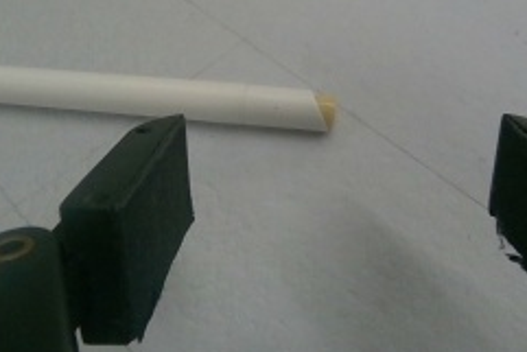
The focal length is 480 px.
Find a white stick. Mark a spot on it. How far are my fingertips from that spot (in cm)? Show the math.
Where the fingertips would meet: at (336, 147), depth ≈ 11.2 cm
White stick: at (226, 103), depth ≈ 15.0 cm
Ahead = object depth − fingertip depth = 15.0 − 11.2 = 3.8 cm
Right of the fingertips ≈ -3.2 cm
Down from the fingertips ≈ -1.1 cm
Total distance = √(ahead² + right² + down²) = √(3.8² + (-3.2)² + (-1.1)²) = 5.1 cm
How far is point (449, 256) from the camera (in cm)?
13.4
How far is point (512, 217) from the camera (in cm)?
9.1
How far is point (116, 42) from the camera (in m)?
0.178
